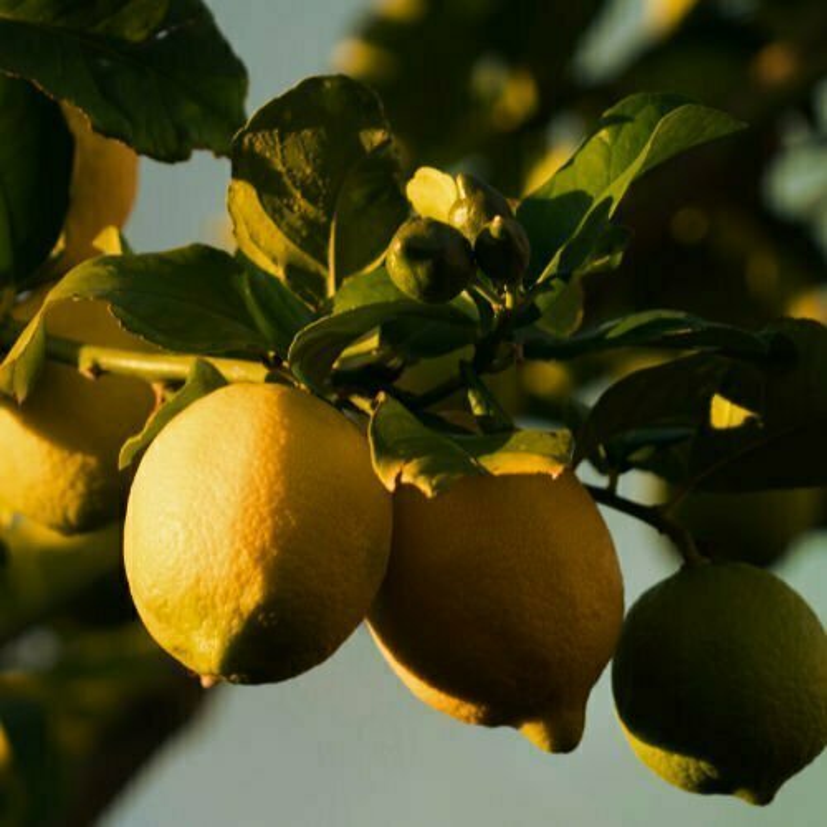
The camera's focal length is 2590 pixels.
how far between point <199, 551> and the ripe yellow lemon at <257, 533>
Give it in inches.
Around 0.6 inches
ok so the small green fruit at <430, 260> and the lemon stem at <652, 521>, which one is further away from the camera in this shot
The lemon stem
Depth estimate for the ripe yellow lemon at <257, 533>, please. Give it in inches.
Around 24.6 inches
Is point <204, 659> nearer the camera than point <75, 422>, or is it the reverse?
Point <204, 659>
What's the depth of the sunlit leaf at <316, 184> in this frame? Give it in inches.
Around 27.9 inches
